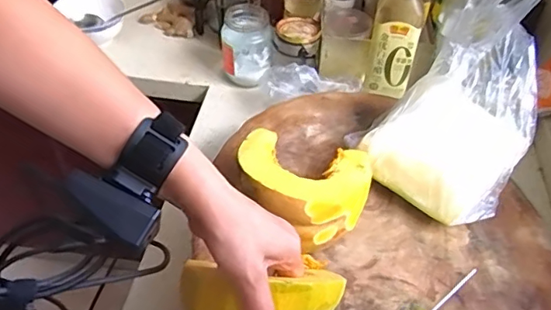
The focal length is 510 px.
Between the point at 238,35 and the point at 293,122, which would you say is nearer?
the point at 293,122

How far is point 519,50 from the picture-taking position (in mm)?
586

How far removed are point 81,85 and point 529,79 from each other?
1.577ft

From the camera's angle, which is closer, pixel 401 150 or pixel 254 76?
pixel 401 150

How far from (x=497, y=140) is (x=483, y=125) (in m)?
0.028

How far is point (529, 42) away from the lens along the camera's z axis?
576 mm

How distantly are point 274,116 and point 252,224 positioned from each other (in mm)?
328

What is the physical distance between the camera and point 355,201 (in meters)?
0.518

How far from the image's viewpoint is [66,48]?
1.187ft

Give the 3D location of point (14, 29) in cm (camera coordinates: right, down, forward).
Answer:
(-16.6, -8.0, 34.9)

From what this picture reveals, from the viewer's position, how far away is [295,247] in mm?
408

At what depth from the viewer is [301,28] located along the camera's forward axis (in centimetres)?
84.6

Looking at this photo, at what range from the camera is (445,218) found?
54.9 cm

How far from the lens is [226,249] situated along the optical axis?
0.373 metres

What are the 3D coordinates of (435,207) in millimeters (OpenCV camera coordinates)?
(179, 58, 557)

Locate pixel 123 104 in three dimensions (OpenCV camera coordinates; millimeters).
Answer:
(-104, -35, 367)

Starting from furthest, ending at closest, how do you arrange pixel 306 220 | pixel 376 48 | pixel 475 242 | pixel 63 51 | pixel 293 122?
pixel 376 48, pixel 293 122, pixel 475 242, pixel 306 220, pixel 63 51

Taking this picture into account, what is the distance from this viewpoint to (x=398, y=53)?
77.4cm

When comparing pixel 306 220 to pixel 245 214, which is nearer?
pixel 245 214

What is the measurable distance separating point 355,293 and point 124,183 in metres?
0.258

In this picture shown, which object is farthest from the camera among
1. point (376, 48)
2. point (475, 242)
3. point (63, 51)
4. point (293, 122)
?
point (376, 48)

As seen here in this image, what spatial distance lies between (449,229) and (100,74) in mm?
398

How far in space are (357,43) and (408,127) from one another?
0.360 meters
